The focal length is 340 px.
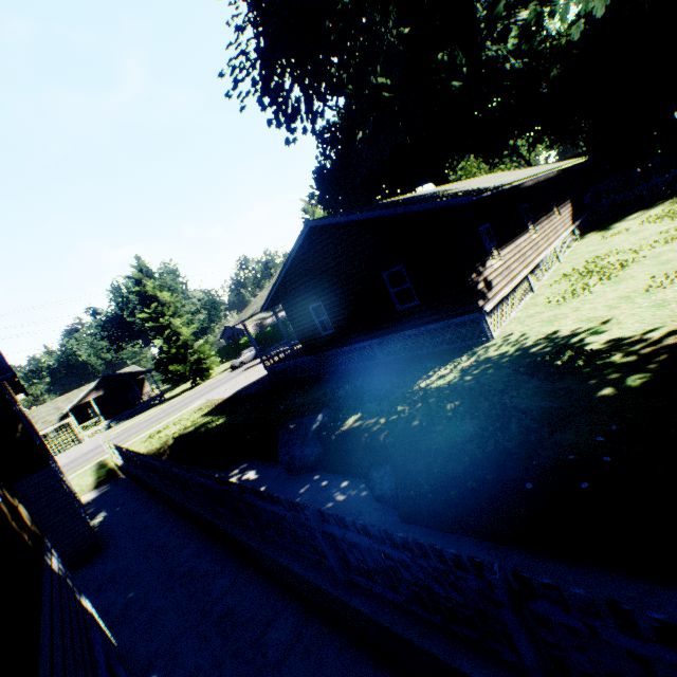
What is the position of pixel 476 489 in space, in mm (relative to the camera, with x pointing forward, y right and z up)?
(5730, 2337, -2552)

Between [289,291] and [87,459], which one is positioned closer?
[289,291]

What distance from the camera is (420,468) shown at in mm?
6609

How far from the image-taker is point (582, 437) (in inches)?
212

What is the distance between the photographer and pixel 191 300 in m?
62.9

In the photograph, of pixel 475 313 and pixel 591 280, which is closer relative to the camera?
pixel 475 313

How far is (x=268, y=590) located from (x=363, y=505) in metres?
2.55

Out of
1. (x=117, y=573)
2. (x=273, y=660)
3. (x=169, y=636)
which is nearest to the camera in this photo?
(x=273, y=660)

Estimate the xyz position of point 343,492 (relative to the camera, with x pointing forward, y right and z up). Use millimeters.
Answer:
(8719, 123, -3964)

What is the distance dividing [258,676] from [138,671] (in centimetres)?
291

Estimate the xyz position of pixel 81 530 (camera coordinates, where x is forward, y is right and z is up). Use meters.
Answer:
(11.93, -9.04, -6.77)

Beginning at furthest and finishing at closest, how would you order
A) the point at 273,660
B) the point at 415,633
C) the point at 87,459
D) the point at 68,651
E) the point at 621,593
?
the point at 87,459, the point at 273,660, the point at 621,593, the point at 415,633, the point at 68,651

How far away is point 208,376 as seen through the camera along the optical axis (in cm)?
4475

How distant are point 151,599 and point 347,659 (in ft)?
19.4

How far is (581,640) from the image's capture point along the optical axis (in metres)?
2.39

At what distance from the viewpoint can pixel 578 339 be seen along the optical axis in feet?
28.5

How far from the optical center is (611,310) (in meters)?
9.38

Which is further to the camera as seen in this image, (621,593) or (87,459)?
(87,459)

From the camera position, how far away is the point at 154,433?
77.9ft

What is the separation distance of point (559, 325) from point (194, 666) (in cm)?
1166

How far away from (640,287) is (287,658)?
1262cm

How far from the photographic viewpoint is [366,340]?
49.8ft

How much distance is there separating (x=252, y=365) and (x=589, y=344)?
1358 inches
